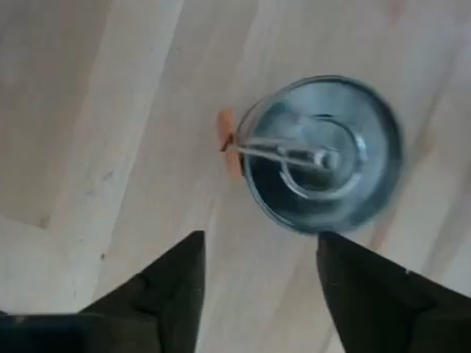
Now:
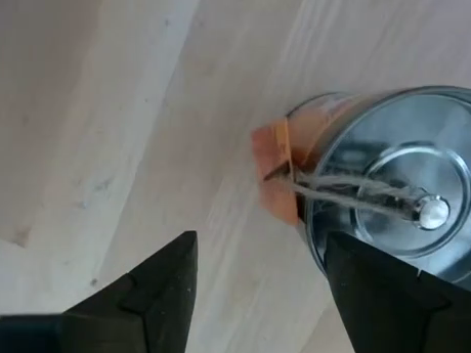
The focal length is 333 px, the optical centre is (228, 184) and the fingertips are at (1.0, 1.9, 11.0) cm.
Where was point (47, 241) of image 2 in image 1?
[64, 224]
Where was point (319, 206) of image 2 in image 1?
[254, 160]
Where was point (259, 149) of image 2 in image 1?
[220, 130]
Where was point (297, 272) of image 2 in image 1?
[267, 237]
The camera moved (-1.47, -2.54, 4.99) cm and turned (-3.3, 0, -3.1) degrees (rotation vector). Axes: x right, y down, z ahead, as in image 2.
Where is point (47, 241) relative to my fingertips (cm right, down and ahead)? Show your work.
Match in image 1: (64, 224)
Lens distortion: small
With the camera's turn undone = (64, 224) rotated by (3.3, 0, 3.1) degrees = (63, 196)
Shift in y = 196 - 241 = -45 px
Pixels from centre = 196 - 184 = 12 px
Depth = (focal length * move down - pixels from centre * move ahead) / shift = (333 * (-2.54) - 12 * 4.99) / (-45) = (-845.82 - 59.88) / (-45) = -905.7 / (-45) = 20.1 cm
Right of the camera = (x - centre x) * depth / focal length = (47 - 228) * 20.1 / 333 = -10.9 cm
Down from the camera = (y - centre y) * depth / focal length = (241 - 184) * 20.1 / 333 = 3.4 cm
Offset = (right, down, depth) - fingertips = (-10.9, 3.4, 20.1) - (1.0, 1.9, 11.0) = (-11.9, 1.5, 9.1) cm
Between the fingers? no
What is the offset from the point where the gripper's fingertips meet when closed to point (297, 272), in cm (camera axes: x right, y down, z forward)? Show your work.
Match in image 1: (267, 237)
Lens distortion: small
With the camera's turn undone = (267, 237) rotated by (3.3, 0, 3.1) degrees = (264, 220)
Shift in y = 220 - 272 = -52 px
Pixels from centre = 220 - 184 = 36 px
Depth = (focal length * move down - pixels from centre * move ahead) / shift = (333 * (-2.54) - 36 * 4.99) / (-52) = (-845.82 - 179.64) / (-52) = -1025.46 / (-52) = 19.7 cm
Right of the camera = (x - centre x) * depth / focal length = (297 - 228) * 19.7 / 333 = 4.1 cm
Down from the camera = (y - centre y) * depth / focal length = (272 - 184) * 19.7 / 333 = 5.2 cm
Offset = (right, down, depth) - fingertips = (4.1, 5.2, 19.7) - (1.0, 1.9, 11.0) = (3.1, 3.3, 8.7) cm
Between the fingers? no
